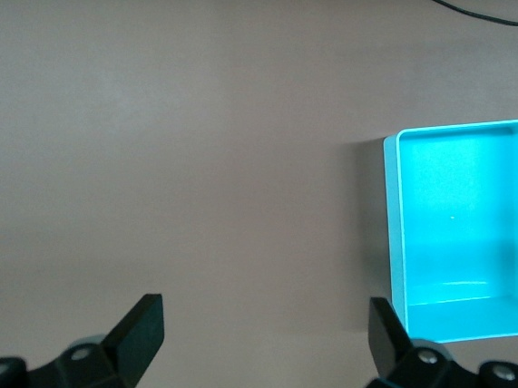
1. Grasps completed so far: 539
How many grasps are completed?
539 grasps
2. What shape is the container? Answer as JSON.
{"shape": "rectangular"}
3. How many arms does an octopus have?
Eight
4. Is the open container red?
No, it's bright blue.
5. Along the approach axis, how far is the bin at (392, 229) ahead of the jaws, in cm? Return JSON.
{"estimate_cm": 39.3}
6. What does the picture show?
An empty bright blue bin sits on a plain grey surface, with black gripper fingers at the bottom edge and a dark cable at the top right.
